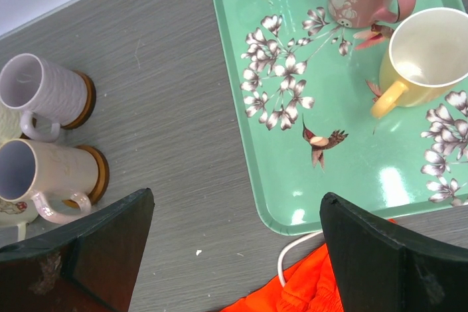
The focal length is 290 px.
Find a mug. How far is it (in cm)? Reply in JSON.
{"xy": [435, 53], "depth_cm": 32.2}
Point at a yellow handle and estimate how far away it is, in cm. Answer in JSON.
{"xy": [386, 103], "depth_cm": 28.9}
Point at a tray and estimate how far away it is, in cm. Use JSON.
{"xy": [437, 162], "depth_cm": 35.1}
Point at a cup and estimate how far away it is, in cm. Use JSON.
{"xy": [48, 91], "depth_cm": 43.6}
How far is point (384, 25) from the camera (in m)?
0.387
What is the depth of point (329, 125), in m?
0.392
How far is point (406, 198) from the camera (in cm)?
35.7
